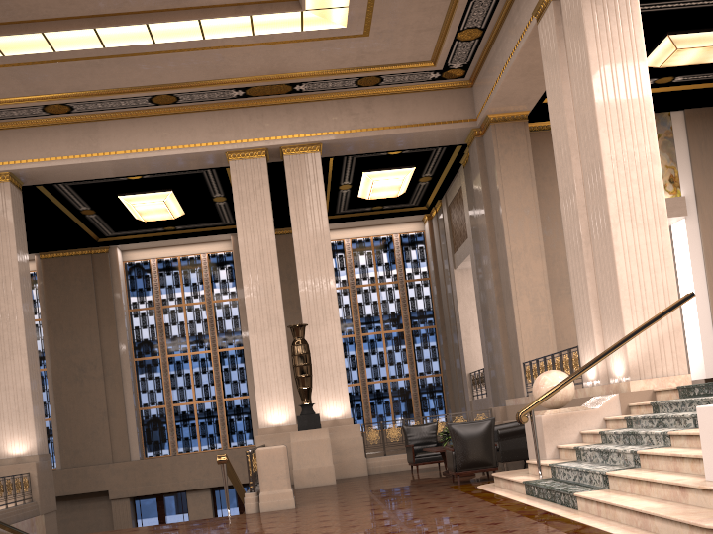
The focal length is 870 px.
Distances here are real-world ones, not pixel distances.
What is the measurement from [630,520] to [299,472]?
29.2 ft

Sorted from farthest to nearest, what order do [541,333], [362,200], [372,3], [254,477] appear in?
[362,200] > [541,333] > [372,3] > [254,477]

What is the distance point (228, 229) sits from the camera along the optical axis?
23.3 meters

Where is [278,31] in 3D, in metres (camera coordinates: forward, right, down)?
(14.52, -1.23, -3.71)

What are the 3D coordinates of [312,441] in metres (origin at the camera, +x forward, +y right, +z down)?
(14.47, -0.75, 2.93)

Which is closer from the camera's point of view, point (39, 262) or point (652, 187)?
point (652, 187)

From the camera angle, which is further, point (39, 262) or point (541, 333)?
point (39, 262)

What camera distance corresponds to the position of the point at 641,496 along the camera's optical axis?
21.5 feet

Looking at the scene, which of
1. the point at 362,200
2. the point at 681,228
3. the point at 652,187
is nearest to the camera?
the point at 652,187

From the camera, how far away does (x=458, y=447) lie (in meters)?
11.3

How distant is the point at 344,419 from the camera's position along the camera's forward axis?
16.1 metres

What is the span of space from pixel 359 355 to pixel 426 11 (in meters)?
11.3

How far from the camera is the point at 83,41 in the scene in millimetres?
14078

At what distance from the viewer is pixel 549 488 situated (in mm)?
8096

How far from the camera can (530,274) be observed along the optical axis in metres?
16.1

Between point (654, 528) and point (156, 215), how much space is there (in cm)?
1658

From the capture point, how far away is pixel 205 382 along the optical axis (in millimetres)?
23383

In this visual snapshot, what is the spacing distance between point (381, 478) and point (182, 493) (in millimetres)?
9643

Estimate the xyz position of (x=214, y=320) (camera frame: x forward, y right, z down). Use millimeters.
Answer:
(23676, -3846, 1466)

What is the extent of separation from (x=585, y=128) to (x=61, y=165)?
9965mm

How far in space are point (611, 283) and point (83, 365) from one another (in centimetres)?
1600

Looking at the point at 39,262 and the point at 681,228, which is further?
the point at 39,262

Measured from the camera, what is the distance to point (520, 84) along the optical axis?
50.2ft
